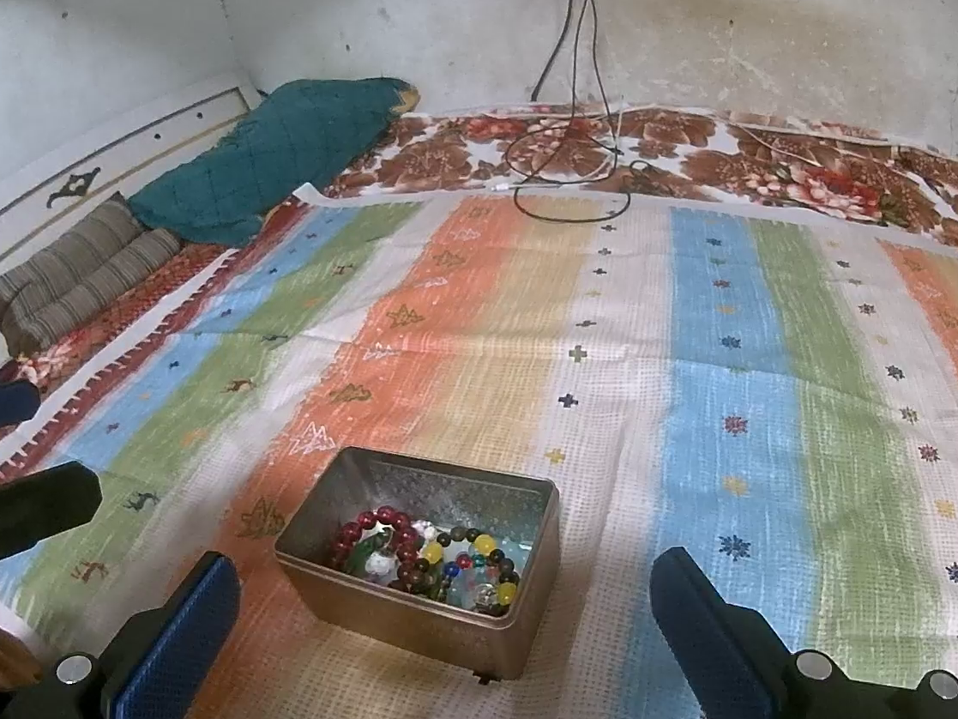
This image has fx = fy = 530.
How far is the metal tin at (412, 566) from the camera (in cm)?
31.9
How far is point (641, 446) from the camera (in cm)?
38.1
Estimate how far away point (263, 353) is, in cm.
56.2
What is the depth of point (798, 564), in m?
0.282
